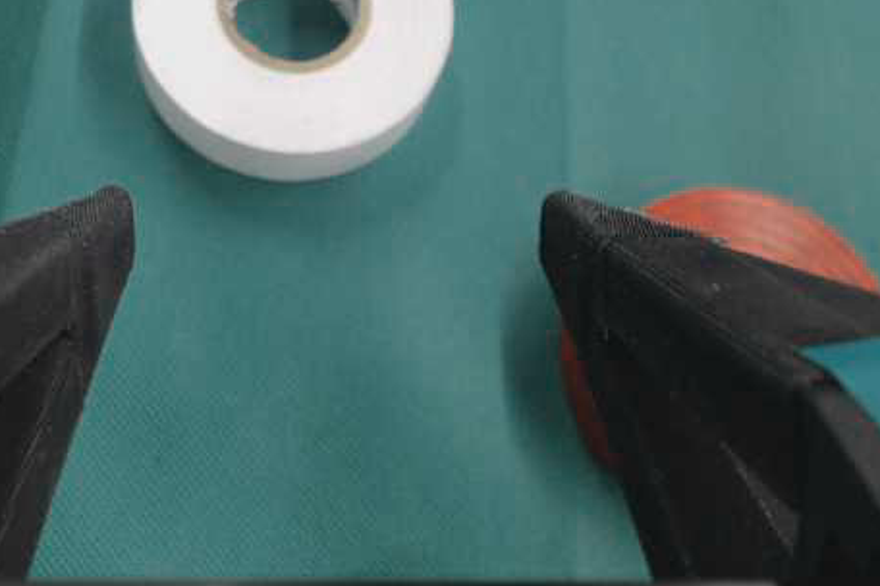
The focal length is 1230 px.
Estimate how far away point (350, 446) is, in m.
0.27
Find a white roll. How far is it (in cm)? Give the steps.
Position in the image: (276, 118)
Edge pixels: (134, 24), (452, 24)
Size in pixels = 452 − 134 = 318 px
Actual size ≈ 7.3 cm
Depth = focal length × actual size / size in pixels = 1230 × 7.3 / 318 = 28.2 cm
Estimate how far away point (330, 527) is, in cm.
26.1
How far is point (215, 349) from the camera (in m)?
0.27
